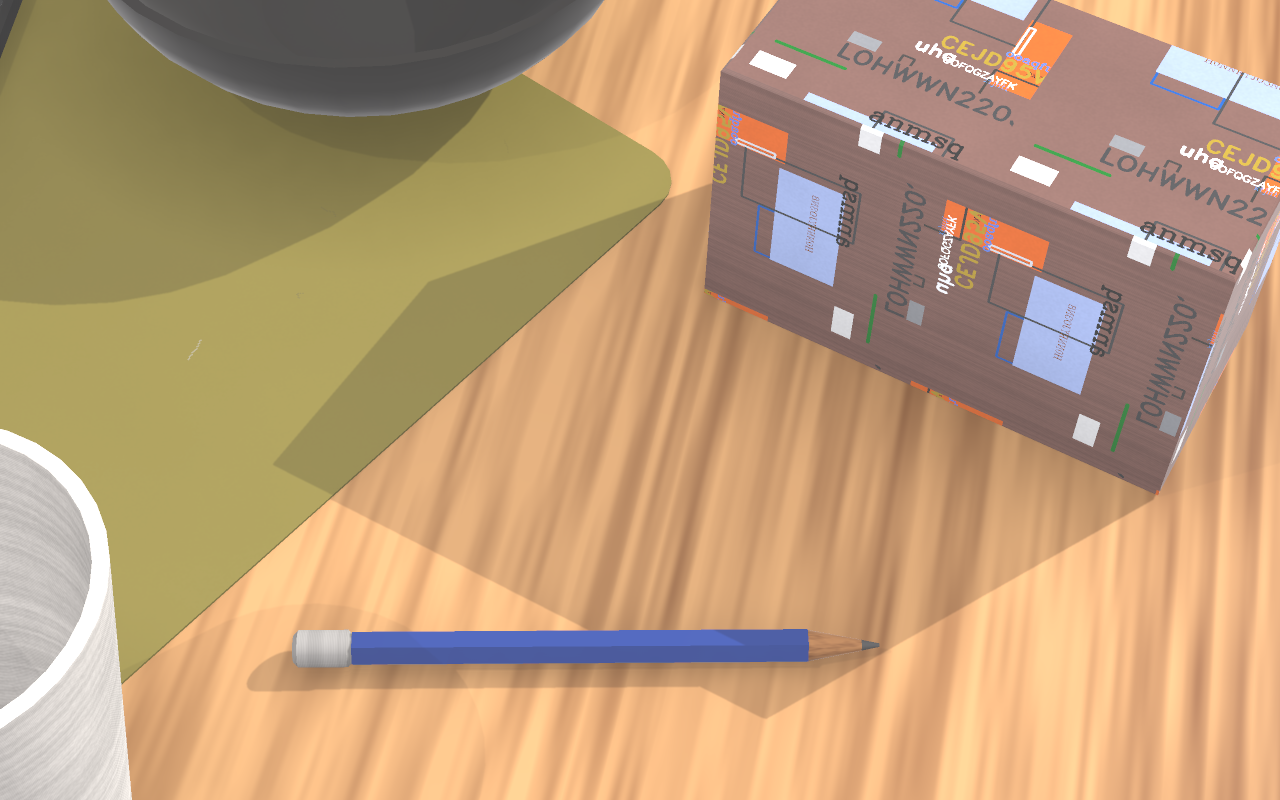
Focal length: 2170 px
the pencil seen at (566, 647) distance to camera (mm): 461
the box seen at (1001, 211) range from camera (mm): 459
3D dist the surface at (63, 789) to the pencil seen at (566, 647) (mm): 118
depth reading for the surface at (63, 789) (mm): 381
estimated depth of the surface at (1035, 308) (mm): 475
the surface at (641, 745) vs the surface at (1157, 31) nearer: surface at (641, 745)
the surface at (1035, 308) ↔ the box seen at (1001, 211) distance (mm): 27
